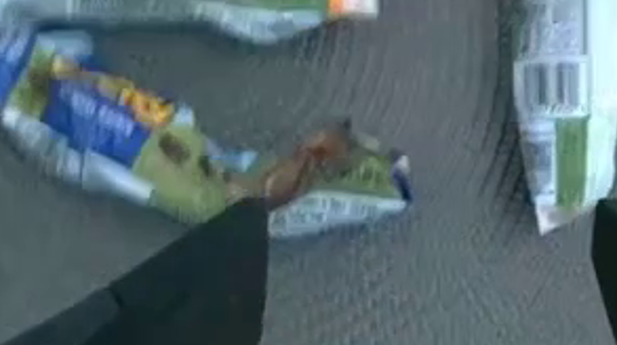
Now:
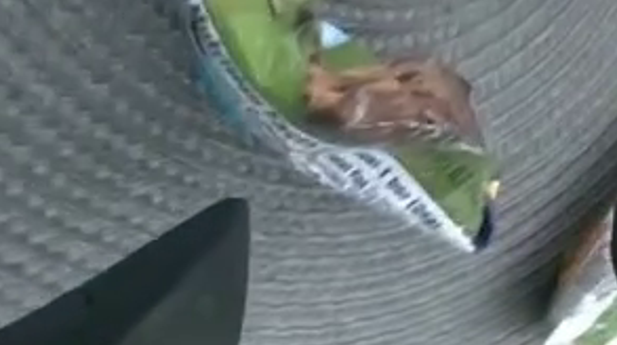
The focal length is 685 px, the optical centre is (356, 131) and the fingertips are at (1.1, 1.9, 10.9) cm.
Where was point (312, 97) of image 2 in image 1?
[249, 198]
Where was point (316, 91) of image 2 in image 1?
[245, 197]
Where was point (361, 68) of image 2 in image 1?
[263, 167]
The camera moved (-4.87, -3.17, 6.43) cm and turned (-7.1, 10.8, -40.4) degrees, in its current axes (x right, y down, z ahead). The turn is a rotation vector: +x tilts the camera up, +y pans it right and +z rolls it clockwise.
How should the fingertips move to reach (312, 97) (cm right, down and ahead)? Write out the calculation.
Same point in image 1: (249, 198)
Lens distortion: small
With the camera's turn undone = (249, 198) rotated by (7.1, -10.8, 40.4) degrees = (132, -14)
Parallax in x = 132 - 312 = -180 px
Pixels from centre = 132 - 356 = -224 px
Depth = (focal length · move right - pixels from centre · move ahead) / parallax = (685 · (-4.87) - (-224) · 6.43) / (-180) = (-3335.95 - (-1440.32)) / (-180) = -1895.63 / (-180) = 10.5 cm
Right of the camera = (x - centre x) · depth / focal length = (312 - 356) · 10.5 / 685 = -0.7 cm
Down from the camera = (y - centre y) · depth / focal length = (97 - 131) · 10.5 / 685 = -0.5 cm
From the fingertips = (right, down, depth) - fingertips = (-0.7, -0.5, 10.5) - (1.1, 1.9, 10.9) = (-1.8, -2.4, -0.4) cm
Between the fingers? no
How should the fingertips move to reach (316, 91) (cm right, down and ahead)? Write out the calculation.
Same point in image 1: (245, 197)
Lens distortion: small
With the camera's turn undone = (245, 197) rotated by (7.1, -10.8, 40.4) degrees = (129, -18)
Parallax in x = 129 - 316 = -187 px
Pixels from centre = 129 - 356 = -227 px
Depth = (focal length · move right - pixels from centre · move ahead) / parallax = (685 · (-4.87) - (-227) · 6.43) / (-187) = (-3335.95 - (-1459.61)) / (-187) = -1876.34 / (-187) = 10.0 cm
Right of the camera = (x - centre x) · depth / focal length = (316 - 356) · 10.0 / 685 = -0.6 cm
Down from the camera = (y - centre y) · depth / focal length = (91 - 131) · 10.0 / 685 = -0.6 cm
From the fingertips = (right, down, depth) - fingertips = (-0.6, -0.6, 10.0) - (1.1, 1.9, 10.9) = (-1.7, -2.5, -0.9) cm
Between the fingers? no
